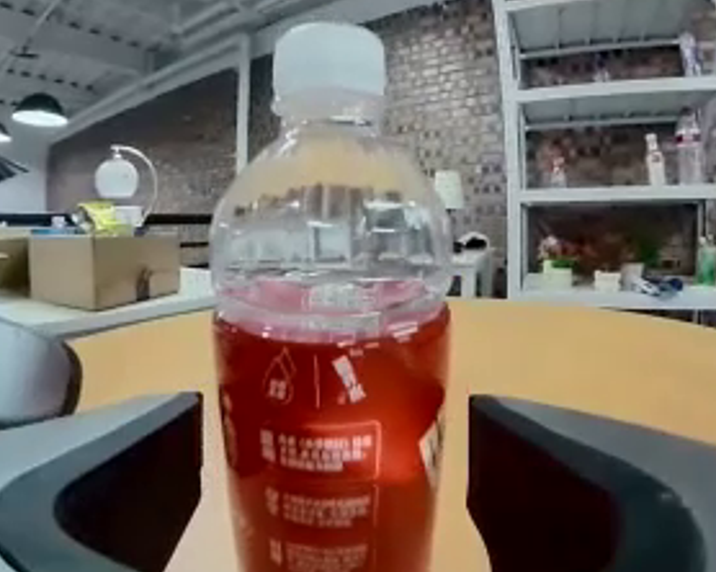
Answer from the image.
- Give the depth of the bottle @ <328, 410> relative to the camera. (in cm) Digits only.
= 8.2
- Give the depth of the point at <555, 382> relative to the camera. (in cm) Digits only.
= 43.2
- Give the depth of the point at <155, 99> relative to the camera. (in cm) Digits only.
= 373.0
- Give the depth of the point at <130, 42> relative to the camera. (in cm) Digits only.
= 333.7
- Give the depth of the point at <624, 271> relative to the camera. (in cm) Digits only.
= 148.8
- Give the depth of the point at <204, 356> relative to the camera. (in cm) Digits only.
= 53.3
